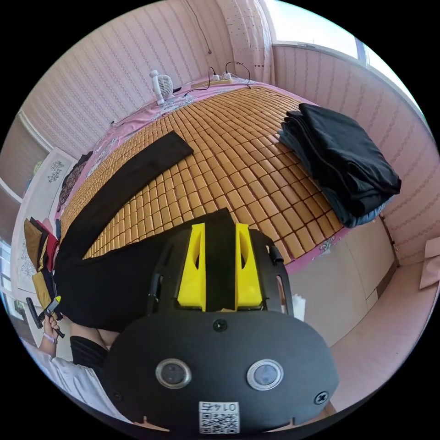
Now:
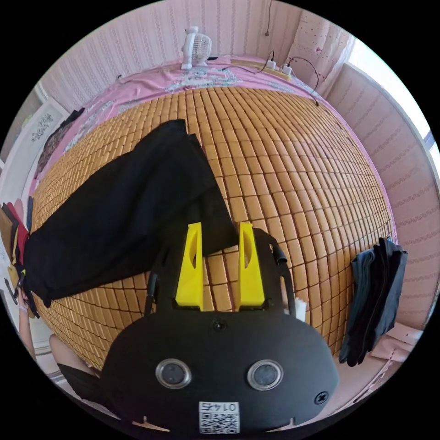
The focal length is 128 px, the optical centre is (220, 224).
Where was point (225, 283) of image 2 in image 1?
[188, 174]
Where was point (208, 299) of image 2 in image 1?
[179, 185]
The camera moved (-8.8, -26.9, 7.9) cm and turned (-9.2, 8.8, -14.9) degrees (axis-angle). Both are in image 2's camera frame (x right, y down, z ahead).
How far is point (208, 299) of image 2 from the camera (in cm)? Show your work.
Same point in image 1: (179, 185)
Lens distortion: too large to triangulate
Depth ≈ 16.8 cm
